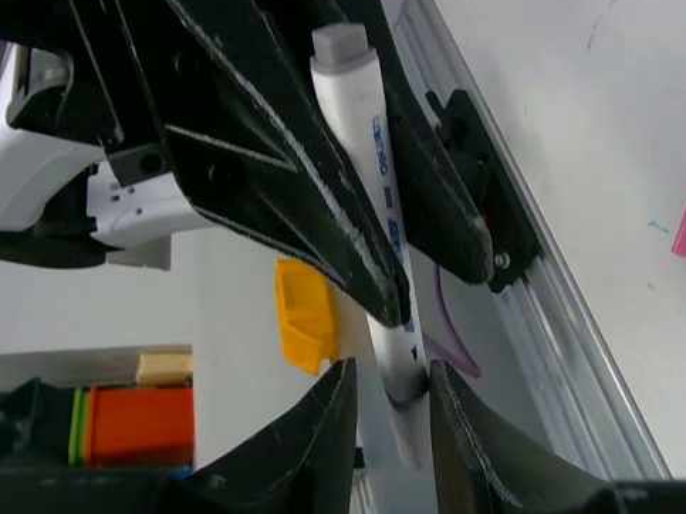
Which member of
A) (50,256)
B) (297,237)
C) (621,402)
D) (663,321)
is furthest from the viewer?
(50,256)

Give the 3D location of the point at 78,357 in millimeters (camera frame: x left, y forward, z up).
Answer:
(943, 2105, -358)

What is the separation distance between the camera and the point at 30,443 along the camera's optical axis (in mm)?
2012

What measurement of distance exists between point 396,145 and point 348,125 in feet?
0.047

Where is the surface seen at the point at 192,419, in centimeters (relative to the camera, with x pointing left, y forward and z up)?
(56.6, 219.9, -61.6)

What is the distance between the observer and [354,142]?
0.341 feet

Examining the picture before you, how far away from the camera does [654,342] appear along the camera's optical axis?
0.325 meters

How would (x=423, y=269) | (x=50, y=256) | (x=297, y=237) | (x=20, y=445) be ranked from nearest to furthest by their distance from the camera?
(x=297, y=237) → (x=50, y=256) → (x=423, y=269) → (x=20, y=445)

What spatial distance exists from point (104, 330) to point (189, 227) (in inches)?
72.37

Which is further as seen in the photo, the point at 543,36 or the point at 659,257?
the point at 543,36

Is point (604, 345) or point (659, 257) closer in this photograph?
point (659, 257)

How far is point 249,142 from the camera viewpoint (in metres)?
0.123

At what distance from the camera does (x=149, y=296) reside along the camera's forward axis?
222.8cm

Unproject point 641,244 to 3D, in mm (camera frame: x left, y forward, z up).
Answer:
(-187, 333, 7)

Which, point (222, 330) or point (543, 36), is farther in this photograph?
point (222, 330)

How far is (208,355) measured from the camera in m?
2.182

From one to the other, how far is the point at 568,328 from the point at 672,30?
0.209 meters

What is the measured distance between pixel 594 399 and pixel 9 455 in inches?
84.16

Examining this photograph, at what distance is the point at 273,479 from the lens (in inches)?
2.65

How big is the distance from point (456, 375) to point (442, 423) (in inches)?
0.97

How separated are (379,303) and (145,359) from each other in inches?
90.24

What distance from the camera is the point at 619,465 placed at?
0.349 meters

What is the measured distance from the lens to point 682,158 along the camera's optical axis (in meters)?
0.302
